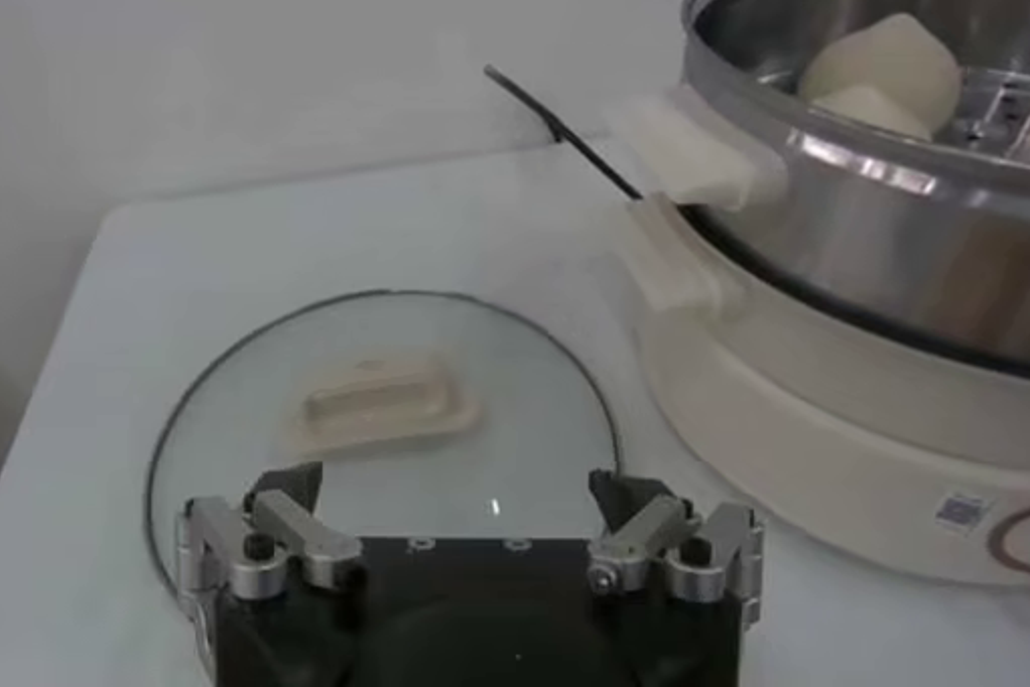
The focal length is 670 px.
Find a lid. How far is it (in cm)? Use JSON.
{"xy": [412, 387], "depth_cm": 39.2}
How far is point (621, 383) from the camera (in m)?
0.434
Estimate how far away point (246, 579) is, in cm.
14.5
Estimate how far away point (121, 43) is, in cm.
53.5
